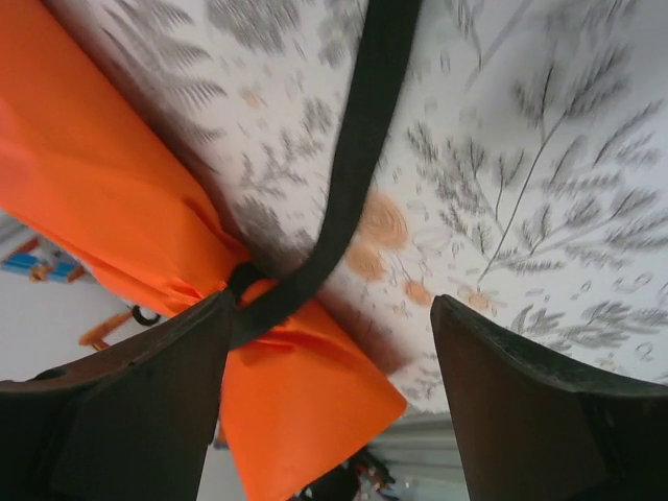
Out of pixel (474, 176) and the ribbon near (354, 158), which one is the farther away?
The ribbon near (354, 158).
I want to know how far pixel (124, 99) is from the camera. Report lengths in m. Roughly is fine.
Around 0.29 m.
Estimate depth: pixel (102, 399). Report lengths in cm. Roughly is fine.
Around 7 cm.
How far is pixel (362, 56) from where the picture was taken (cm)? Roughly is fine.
Around 16 cm.
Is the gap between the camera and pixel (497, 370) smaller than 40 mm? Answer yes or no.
No.
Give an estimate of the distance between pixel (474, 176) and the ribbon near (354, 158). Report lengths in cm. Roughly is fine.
Around 6 cm.
